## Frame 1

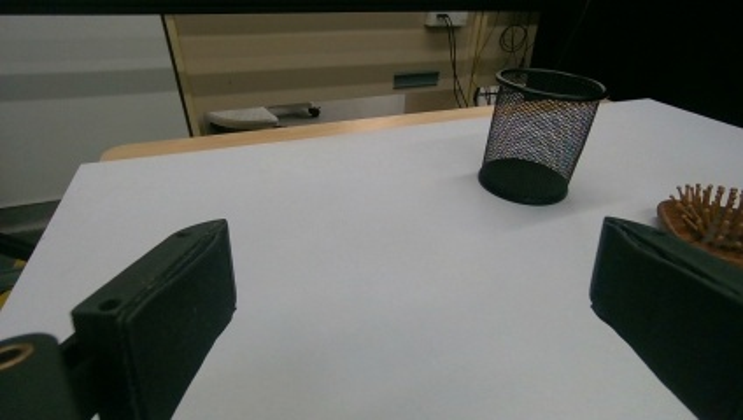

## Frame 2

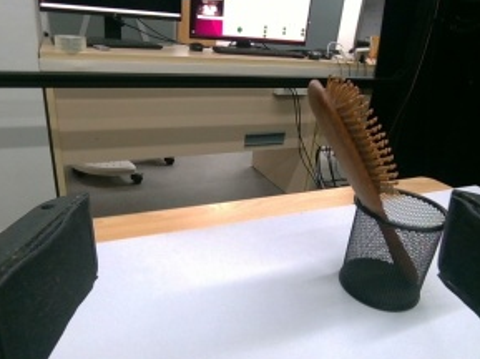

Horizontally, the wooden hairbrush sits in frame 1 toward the right.
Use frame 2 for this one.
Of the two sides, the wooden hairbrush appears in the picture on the right.
